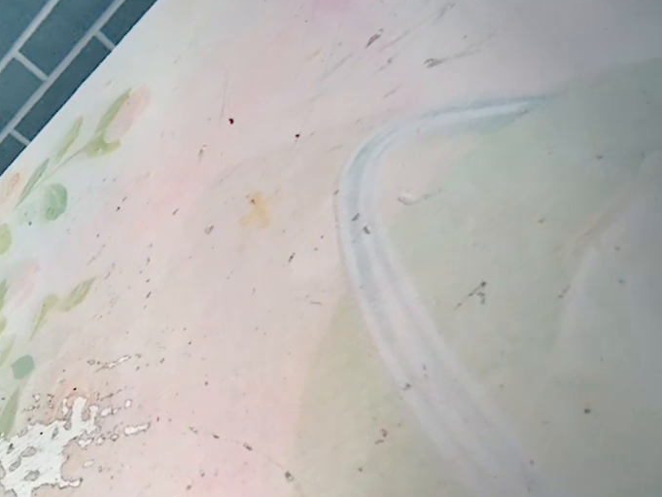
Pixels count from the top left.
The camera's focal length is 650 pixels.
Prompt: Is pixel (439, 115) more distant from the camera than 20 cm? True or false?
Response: true

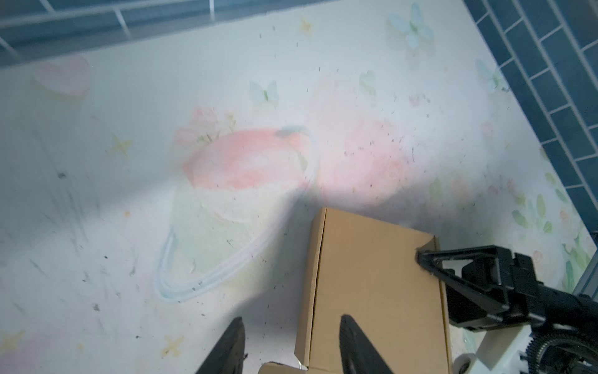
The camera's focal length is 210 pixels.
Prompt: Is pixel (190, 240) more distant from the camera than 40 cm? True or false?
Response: false

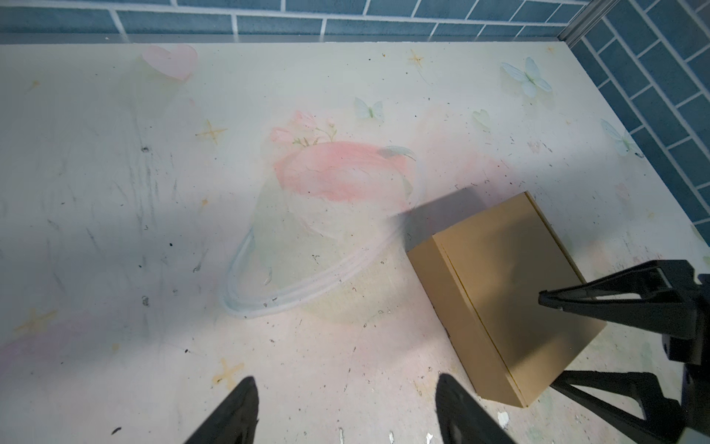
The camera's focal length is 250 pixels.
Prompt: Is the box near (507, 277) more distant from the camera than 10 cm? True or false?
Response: true

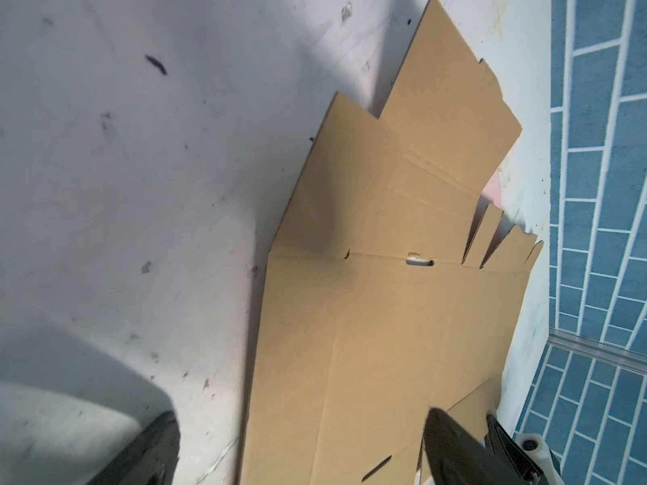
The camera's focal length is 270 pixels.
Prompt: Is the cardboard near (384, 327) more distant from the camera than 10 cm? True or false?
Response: true

